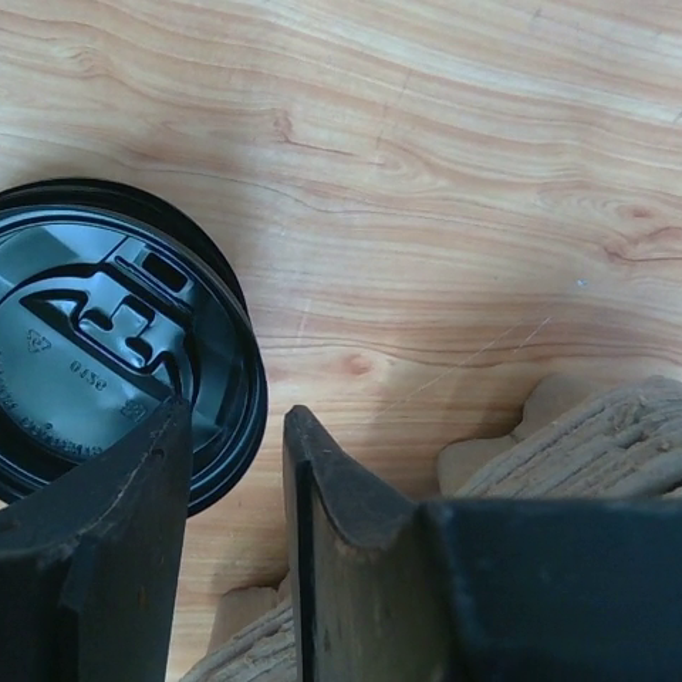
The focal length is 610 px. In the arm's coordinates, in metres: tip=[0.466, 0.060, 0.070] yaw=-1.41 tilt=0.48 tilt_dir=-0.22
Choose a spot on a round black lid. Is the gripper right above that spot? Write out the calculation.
Round black lid: at (71, 318)
Where the gripper would land: (227, 383)
Offset right in the picture ≈ -0.038 m
Offset up in the picture ≈ 0.019 m
Picture right, in the arm's axes = (cos(yaw), sin(yaw)) = (cos(-1.41), sin(-1.41)) = (0.160, -0.987)
Picture up, in the arm's axes = (-sin(yaw), cos(yaw)) = (0.987, 0.160)
Move = offset right · picture right + offset up · picture up = -0.038 · (0.160, -0.987) + 0.019 · (0.987, 0.160) = (0.013, 0.041) m
Target = tip + move = (0.466, 0.060) + (0.013, 0.041) = (0.479, 0.101) m
Length of the move = √(0.013² + 0.041²) = 0.043 m
Lined up (within 0.02 m)? 0.043 ≥ 0.02, so no
